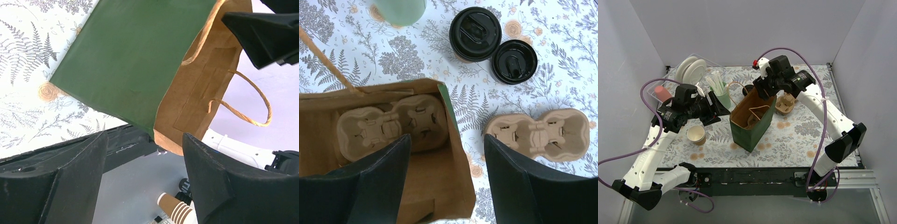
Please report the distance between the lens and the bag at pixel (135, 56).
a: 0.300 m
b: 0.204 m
b
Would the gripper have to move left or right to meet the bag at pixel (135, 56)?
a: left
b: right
a
